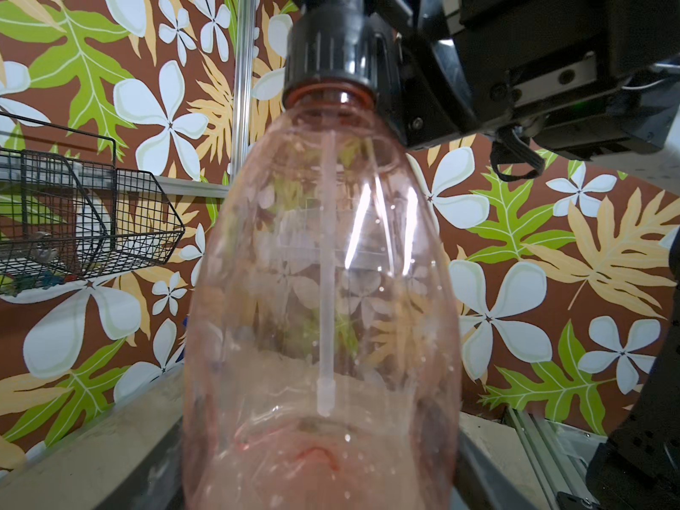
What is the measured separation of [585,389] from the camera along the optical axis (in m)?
0.632

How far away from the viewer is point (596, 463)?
38.0cm

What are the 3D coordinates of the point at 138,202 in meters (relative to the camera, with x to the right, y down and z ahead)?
(-0.372, -0.091, 0.493)

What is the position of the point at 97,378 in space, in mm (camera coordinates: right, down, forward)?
(-436, 208, 477)

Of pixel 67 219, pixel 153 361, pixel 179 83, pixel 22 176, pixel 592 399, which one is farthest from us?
pixel 592 399

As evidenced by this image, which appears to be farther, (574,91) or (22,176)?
(22,176)

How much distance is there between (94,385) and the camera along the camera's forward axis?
18.59 inches

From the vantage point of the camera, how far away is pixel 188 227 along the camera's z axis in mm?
635

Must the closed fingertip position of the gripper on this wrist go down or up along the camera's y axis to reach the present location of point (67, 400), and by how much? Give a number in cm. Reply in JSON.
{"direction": "down", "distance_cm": 17.5}

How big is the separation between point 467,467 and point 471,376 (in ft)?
2.333

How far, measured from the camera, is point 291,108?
80mm

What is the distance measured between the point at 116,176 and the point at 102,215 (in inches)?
2.54

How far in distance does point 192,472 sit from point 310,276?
0.160 feet

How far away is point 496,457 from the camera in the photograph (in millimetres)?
535

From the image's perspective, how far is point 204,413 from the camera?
61 mm

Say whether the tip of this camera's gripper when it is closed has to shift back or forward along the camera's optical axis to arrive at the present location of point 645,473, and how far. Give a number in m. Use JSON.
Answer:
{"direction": "forward", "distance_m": 0.244}

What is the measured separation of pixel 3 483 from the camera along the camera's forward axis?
1.119ft

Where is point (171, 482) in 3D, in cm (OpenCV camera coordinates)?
(-4.0, 5.0, 6.4)

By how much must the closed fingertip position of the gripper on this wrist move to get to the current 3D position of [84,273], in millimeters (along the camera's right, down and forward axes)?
(-300, -28, 222)

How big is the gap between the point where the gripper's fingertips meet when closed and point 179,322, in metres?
0.682

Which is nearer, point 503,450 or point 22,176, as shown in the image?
point 22,176

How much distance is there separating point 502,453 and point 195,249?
74.4 cm

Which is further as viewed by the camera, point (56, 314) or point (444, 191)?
point (444, 191)

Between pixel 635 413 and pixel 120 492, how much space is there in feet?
1.645

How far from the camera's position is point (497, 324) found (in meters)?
0.658

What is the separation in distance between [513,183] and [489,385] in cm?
41.8

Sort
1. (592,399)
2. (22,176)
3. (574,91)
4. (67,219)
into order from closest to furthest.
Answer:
1. (574,91)
2. (22,176)
3. (67,219)
4. (592,399)
